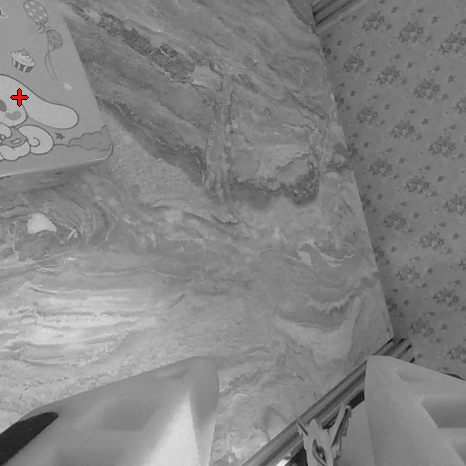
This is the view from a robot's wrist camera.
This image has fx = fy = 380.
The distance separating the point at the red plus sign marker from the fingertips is 0.28 m.
